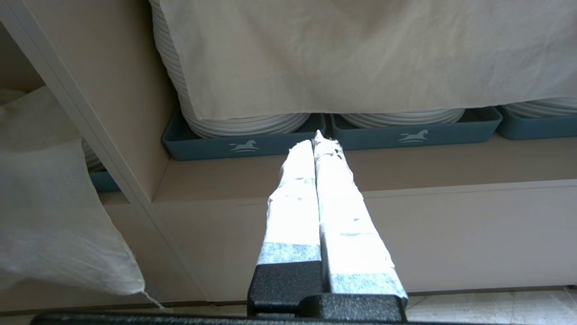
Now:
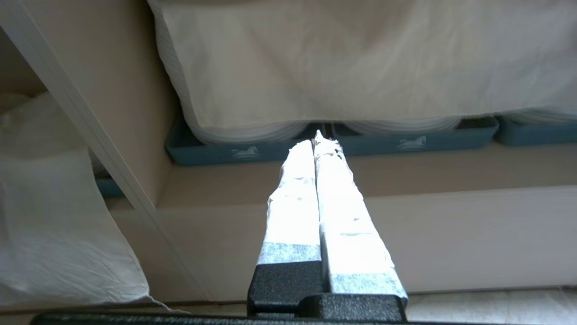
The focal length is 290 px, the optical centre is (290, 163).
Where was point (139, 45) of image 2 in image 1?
[136, 36]
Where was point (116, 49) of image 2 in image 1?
[112, 38]
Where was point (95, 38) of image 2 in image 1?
[90, 24]
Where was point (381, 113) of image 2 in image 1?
[382, 105]
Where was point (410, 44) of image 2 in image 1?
[412, 32]
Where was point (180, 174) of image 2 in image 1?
[178, 168]
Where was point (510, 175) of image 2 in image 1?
[514, 168]
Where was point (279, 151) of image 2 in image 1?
[279, 146]
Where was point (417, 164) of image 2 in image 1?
[419, 158]
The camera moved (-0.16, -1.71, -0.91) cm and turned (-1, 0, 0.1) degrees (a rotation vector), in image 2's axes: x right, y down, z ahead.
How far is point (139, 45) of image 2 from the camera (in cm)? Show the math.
In image 1: (136, 36)
Lens distortion: small
Without the rotation = (136, 36) rotated by (1, 0, -0.1) degrees = (135, 30)
Disparity in y = 30 - 45 = -15 px
Pixels from centre = 30 - 163 = -133 px
Depth = (focal length * move down - pixels from centre * move ahead) / disparity = (290 * (-1.71) - (-133) * (-0.91)) / (-15) = (-495.9 - 121.03) / (-15) = -616.93 / (-15) = 41.1 cm
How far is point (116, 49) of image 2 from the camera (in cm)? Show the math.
In image 1: (112, 38)
Lens distortion: small
Without the rotation = (112, 38) rotated by (1, 0, -0.1) degrees = (110, 32)
Disparity in y = 32 - 49 = -17 px
Pixels from centre = 32 - 163 = -131 px
Depth = (focal length * move down - pixels from centre * move ahead) / disparity = (290 * (-1.71) - (-131) * (-0.91)) / (-17) = (-495.9 - 119.21) / (-17) = -615.11 / (-17) = 36.2 cm
